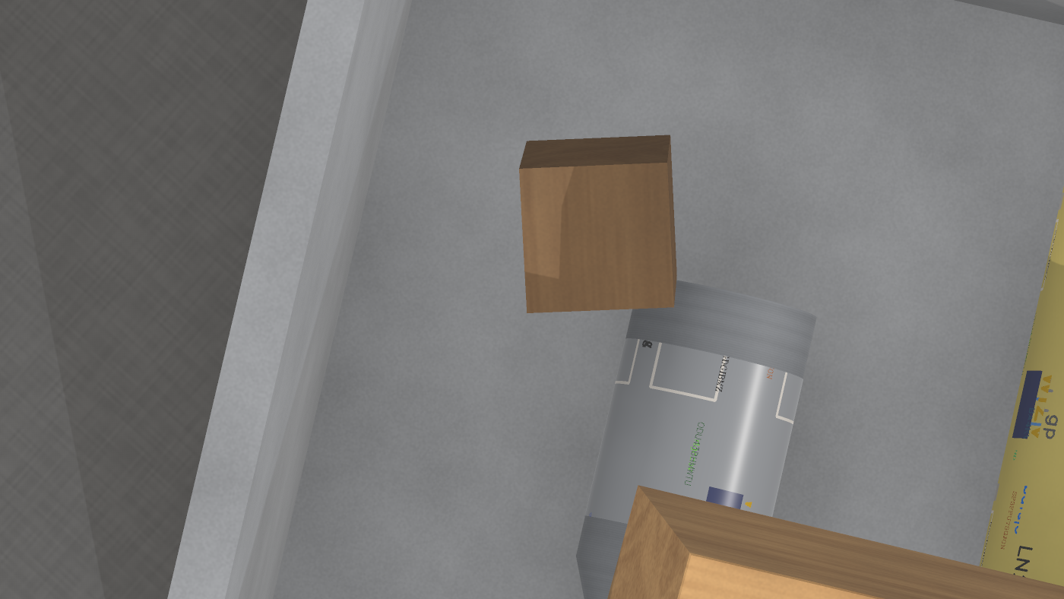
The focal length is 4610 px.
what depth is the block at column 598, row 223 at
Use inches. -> The range from the camera to the block at column 598, row 223 is 41.1 inches.
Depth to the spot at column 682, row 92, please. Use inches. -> The distance between the lens and the spot at column 682, row 92 is 43.9 inches.
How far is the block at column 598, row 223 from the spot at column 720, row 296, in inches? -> Measured point to point, the block at column 598, row 223 and the spot at column 720, row 296 are 1.7 inches apart.
